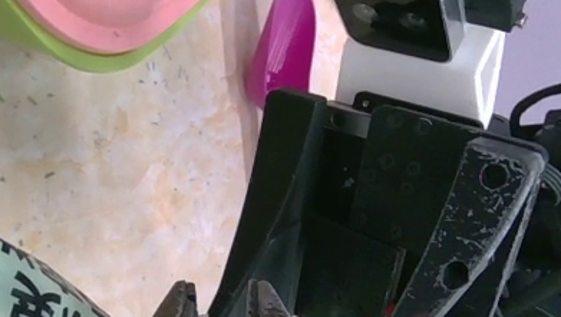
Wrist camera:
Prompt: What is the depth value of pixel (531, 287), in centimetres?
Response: 30.0

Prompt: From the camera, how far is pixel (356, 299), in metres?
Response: 0.241

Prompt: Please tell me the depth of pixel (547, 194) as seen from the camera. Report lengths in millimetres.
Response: 269

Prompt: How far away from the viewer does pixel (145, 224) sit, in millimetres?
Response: 471

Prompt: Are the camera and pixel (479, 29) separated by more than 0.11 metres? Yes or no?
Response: Yes

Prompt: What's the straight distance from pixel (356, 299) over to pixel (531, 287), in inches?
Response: 4.2

